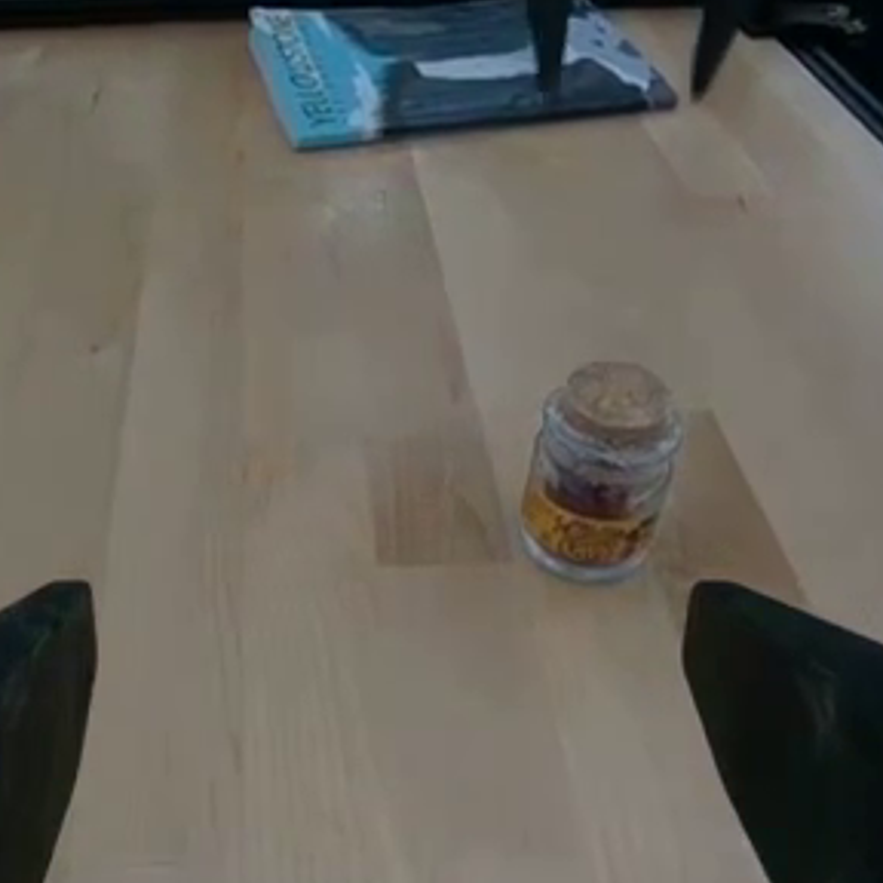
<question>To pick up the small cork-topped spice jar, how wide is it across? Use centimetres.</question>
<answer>~3.8 centimetres</answer>
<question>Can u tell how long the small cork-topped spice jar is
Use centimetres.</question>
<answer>~6.5 centimetres</answer>
